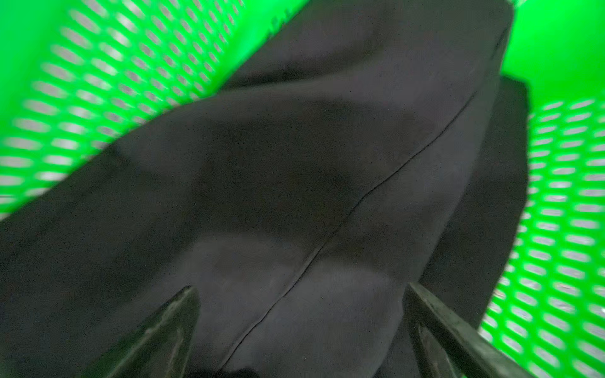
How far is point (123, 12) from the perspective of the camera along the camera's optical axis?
0.315 feet

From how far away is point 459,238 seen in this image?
0.13 meters

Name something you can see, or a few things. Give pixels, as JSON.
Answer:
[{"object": "black skirt", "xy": [295, 164]}]

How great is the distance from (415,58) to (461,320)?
12.6 centimetres

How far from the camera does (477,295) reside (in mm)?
121

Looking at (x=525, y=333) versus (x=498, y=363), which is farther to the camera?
(x=525, y=333)

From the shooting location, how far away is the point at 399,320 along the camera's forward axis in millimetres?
131

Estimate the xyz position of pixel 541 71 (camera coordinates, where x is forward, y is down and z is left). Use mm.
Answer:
(129, -62, -146)

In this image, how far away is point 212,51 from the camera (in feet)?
0.47

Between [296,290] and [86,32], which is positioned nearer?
[86,32]

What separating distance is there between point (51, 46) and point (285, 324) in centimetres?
17.2

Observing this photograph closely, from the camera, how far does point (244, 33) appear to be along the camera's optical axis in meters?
0.15

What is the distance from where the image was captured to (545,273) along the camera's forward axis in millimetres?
103

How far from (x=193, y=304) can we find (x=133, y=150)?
9.2 cm

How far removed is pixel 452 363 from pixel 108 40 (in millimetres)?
180

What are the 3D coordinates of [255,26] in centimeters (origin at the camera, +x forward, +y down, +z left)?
(15.6, -10.7, 3.4)

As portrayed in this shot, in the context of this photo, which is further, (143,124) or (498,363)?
(143,124)

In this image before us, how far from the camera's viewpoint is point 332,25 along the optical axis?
0.14 m
